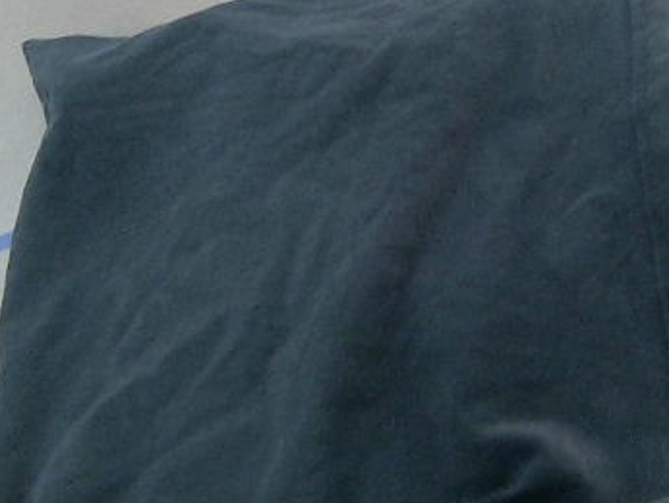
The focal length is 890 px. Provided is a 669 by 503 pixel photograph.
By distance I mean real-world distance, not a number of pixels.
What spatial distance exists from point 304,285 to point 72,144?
0.580 feet

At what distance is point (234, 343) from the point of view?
1.293 ft

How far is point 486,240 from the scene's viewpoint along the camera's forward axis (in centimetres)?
35.4

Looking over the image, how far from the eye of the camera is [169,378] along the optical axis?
1.326 feet

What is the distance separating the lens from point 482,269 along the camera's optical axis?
350 millimetres

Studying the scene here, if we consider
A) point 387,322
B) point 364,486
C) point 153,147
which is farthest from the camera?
point 153,147

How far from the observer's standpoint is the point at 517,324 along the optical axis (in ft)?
1.098

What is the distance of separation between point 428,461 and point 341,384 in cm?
5.0

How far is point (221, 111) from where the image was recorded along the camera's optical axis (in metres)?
0.451

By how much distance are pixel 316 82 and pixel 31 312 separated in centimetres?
18.1

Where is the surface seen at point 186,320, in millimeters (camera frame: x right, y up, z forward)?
(-66, -31, 413)

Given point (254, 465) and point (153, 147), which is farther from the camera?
point (153, 147)

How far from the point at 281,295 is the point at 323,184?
0.054 meters

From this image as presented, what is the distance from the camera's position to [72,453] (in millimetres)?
412

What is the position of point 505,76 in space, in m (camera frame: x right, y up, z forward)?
(0.075, 0.077, 0.385)

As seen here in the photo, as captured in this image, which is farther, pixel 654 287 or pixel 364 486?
pixel 364 486

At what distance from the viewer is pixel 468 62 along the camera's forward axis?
1.292ft

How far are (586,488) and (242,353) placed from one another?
0.159 meters

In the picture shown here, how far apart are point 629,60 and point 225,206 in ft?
0.640

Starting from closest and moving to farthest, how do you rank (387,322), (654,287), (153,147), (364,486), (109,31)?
1. (654,287)
2. (364,486)
3. (387,322)
4. (153,147)
5. (109,31)

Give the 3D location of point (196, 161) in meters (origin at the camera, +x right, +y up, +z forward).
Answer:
(-0.067, 0.044, 0.448)

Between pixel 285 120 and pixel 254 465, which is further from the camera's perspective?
pixel 285 120

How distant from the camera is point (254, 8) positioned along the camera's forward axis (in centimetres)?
47.2
